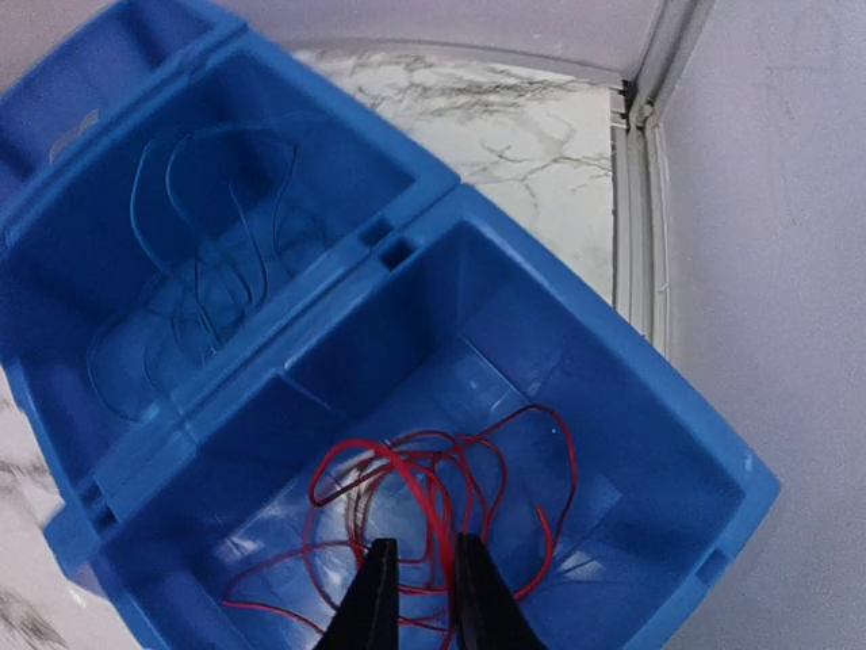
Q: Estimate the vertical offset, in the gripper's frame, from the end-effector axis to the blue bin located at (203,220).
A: up: 0.029m
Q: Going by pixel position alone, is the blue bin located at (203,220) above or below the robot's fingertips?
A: above
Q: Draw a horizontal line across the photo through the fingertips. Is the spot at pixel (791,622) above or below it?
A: below
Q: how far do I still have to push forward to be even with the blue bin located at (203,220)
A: about 0.203m
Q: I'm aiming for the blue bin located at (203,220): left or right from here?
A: left
